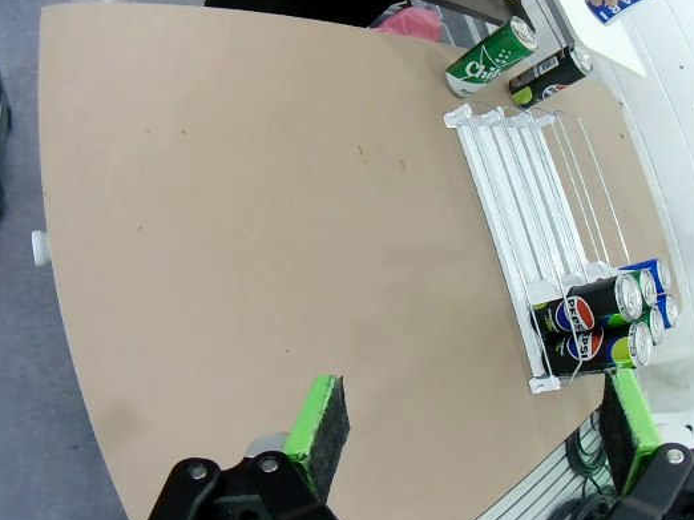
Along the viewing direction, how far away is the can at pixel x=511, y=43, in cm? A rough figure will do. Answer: 55
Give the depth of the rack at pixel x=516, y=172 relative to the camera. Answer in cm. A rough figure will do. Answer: 68
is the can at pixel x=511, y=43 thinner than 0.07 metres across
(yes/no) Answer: Yes.
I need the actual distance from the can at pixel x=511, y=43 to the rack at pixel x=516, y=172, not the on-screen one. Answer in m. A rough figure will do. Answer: 0.20
